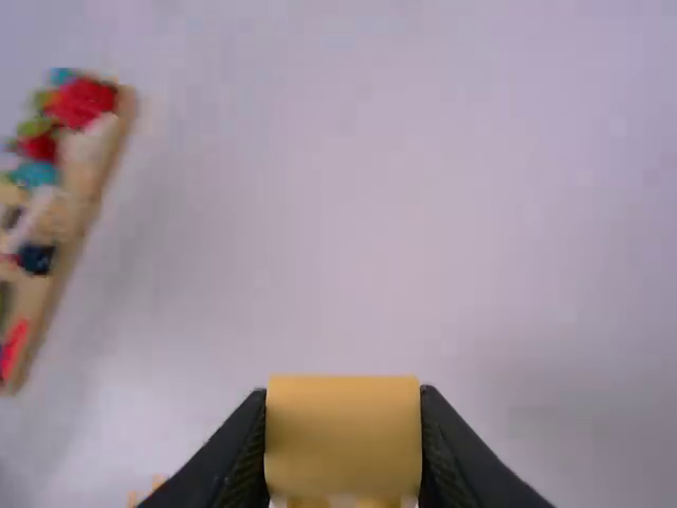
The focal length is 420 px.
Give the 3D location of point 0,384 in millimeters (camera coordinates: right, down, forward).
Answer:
(-376, 139, 455)

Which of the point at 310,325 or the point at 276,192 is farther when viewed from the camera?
the point at 276,192

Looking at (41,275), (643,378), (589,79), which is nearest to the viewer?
(643,378)

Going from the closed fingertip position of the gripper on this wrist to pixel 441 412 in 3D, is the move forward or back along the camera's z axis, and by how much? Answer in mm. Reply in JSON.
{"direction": "back", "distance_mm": 18}

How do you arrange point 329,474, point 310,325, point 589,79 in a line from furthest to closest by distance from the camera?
1. point 310,325
2. point 589,79
3. point 329,474

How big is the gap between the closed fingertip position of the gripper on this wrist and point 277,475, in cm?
2.0

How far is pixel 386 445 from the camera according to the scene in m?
0.082

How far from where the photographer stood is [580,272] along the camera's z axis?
166 mm

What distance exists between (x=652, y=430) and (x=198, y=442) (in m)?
0.248

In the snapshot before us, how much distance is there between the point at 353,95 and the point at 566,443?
8.48 inches

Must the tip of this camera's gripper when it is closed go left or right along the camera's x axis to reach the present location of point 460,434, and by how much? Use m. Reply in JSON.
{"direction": "right", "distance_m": 0.020}

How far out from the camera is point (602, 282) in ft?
0.527

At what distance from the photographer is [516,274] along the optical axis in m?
0.180

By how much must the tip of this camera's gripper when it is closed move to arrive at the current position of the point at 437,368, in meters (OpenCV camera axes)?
(0.044, 0.016, 0.096)

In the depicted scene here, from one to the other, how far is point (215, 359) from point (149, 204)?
0.176 metres

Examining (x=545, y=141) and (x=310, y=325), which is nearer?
(x=545, y=141)

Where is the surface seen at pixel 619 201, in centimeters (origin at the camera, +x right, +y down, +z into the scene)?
(11.1, -2.3, 16.3)

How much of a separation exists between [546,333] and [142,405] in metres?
0.292

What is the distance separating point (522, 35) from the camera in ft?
0.666

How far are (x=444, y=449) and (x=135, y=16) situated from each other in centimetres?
60.0

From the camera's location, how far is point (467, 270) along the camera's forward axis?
0.634 feet

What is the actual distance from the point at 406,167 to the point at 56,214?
0.390 meters

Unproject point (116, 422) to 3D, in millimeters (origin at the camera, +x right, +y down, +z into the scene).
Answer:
(-181, 133, 333)

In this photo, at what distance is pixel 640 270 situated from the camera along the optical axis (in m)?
0.154

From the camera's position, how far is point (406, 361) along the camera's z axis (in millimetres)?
201

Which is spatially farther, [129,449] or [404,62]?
[129,449]

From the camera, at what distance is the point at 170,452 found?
287 mm
